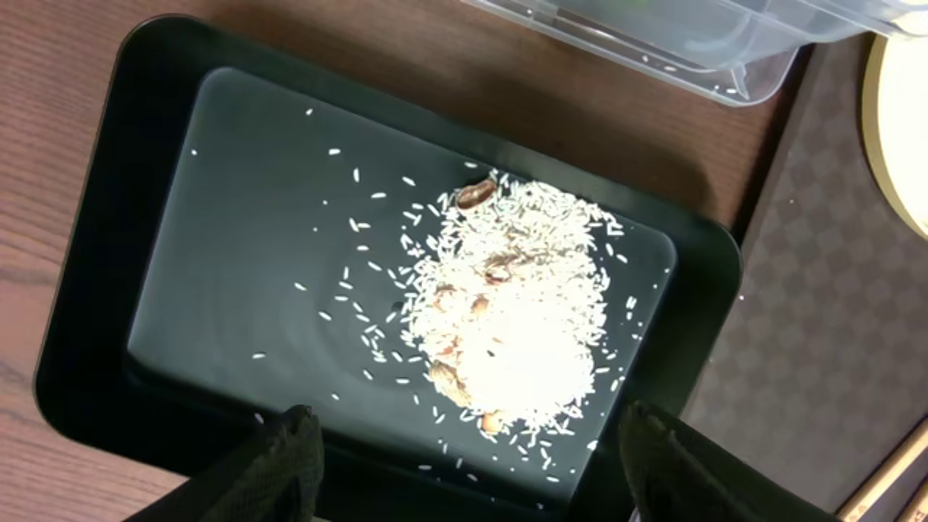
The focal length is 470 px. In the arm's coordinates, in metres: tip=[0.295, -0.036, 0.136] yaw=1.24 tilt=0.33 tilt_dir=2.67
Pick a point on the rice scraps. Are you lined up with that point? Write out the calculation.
Rice scraps: pixel (508, 326)
Spot straight below the gripper: (451, 295)
Gap right in the image: about 0.028 m
Gap up in the image: about -0.016 m
Image right, in the arm's axes = (cos(yaw), sin(yaw)) = (cos(1.24), sin(1.24)) = (0.325, 0.946)
Image up, in the arm's axes = (-sin(yaw), cos(yaw)) = (-0.946, 0.325)
Move = gap right * image right + gap up * image up = 0.028 * (0.325, 0.946) + (-0.016) * (-0.946, 0.325) = (0.024, 0.021) m
Target = tip + move = (0.295, -0.036) + (0.024, 0.021) = (0.319, -0.015) m
Length of the move = sqrt(0.024^2 + 0.021^2) = 0.032 m
Lined up (within 0.02 m)? 0.032 >= 0.02, so no
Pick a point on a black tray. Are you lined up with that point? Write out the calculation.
Black tray: pixel (102, 218)
Spot straight below the gripper: (451, 295)
Gap right in the image: about -0.148 m
Gap up in the image: about 0.038 m
Image right, in the arm's axes = (cos(yaw), sin(yaw)) = (cos(1.24), sin(1.24)) = (0.325, 0.946)
Image up, in the arm's axes = (-sin(yaw), cos(yaw)) = (-0.946, 0.325)
Move = gap right * image right + gap up * image up = -0.148 * (0.325, 0.946) + 0.038 * (-0.946, 0.325) = (-0.084, -0.128) m
Target = tip + move = (0.295, -0.036) + (-0.084, -0.128) = (0.211, -0.164) m
Length of the move = sqrt((-0.084)^2 + (-0.128)^2) = 0.153 m
Lined up (within 0.02 m)? 0.153 >= 0.02, so no
